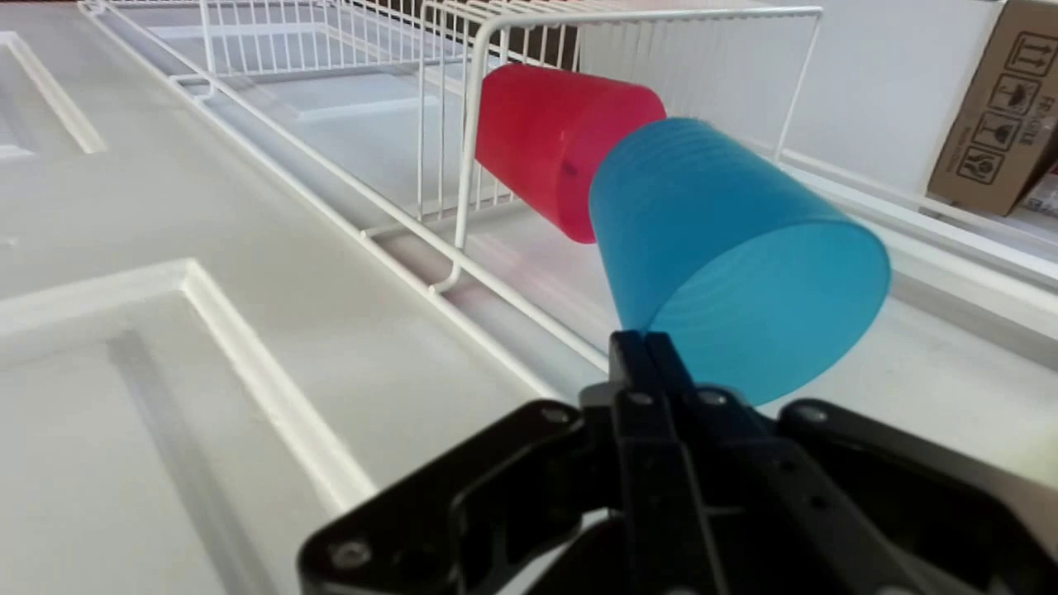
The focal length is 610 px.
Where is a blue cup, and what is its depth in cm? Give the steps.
Pixel: (780, 316)
Endpoints: (594, 177), (847, 351)
Span in the image = sqrt((847 - 594)**2 + (351 - 177)**2) = 307 px
Real span ~ 9.5 cm
Distance = focal length * real span / span in the image = 610 * 9.5 / 307 = 18.9 cm
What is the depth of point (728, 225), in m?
0.15
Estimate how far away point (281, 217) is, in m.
0.33
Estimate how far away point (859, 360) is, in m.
0.29
